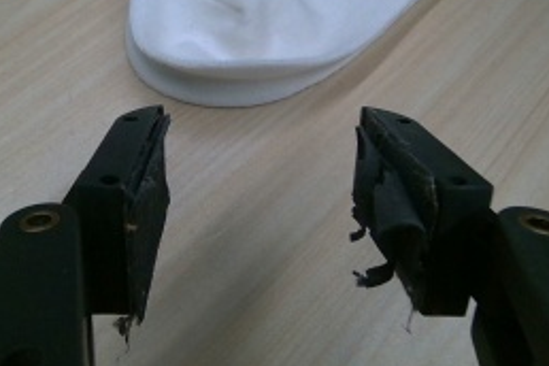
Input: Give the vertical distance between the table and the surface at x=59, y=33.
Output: 0.0 centimeters
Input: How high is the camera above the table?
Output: 12.8 centimeters
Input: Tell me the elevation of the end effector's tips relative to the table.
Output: 2.8 centimeters
